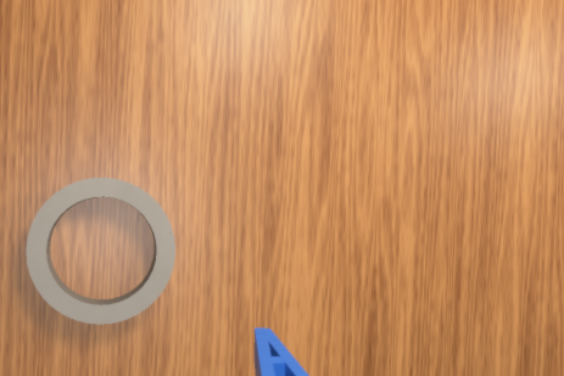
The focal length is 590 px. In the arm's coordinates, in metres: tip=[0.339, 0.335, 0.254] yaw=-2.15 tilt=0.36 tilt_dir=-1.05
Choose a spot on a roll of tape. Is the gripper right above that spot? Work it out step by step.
Roll of tape: at (87, 304)
Going straight down, the gripper lands at: (106, 251)
Offset right in the image ≈ -0.013 m
Offset up in the image ≈ -0.035 m
Image right, in the arm's axes = (cos(yaw), sin(yaw)) = (cos(-2.15), sin(-2.15)) = (-0.547, -0.837)
Image up, in the arm's axes = (-sin(yaw), cos(yaw)) = (0.837, -0.547)
Move = offset right × image right + offset up × image up = -0.013 × (-0.547, -0.837) + (-0.035) × (0.837, -0.547) = (-0.022, 0.030) m
Goal = tip + move = (0.339, 0.335) + (-0.022, 0.030) = (0.317, 0.365) m
Length of the move = √((-0.022)² + 0.030²) = 0.037 m
Lined up (within 0.02 m)? 0.037 ≥ 0.02, so no
